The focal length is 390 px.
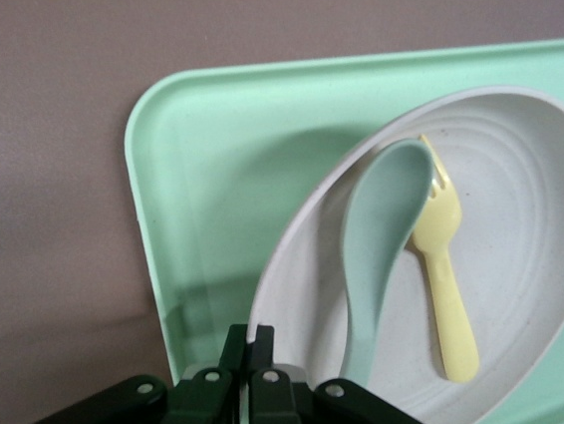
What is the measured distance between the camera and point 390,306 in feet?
0.681

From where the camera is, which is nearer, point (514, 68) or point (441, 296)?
point (441, 296)

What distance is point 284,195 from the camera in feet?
0.662

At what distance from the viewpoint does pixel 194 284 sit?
0.628 feet

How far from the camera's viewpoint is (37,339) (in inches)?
6.88

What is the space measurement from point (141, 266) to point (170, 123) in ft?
0.230

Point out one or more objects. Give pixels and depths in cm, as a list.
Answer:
- fork [440, 263]: 20.1 cm
- tray [222, 153]: 18.8 cm

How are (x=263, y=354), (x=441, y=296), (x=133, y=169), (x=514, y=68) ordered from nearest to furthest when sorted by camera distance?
(x=263, y=354) < (x=133, y=169) < (x=441, y=296) < (x=514, y=68)

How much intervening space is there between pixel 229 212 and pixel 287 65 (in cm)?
7.7

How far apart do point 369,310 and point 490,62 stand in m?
0.167

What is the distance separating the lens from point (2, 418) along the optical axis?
0.175m

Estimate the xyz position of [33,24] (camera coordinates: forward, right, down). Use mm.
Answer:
(159, -104, -78)

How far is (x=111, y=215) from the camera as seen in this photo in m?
0.178

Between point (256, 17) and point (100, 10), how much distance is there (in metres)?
0.070

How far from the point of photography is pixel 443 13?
0.717 ft

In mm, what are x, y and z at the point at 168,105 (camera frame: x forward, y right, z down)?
(176, -52, -49)

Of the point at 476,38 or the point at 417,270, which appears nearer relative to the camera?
the point at 417,270

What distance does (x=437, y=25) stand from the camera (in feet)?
0.716
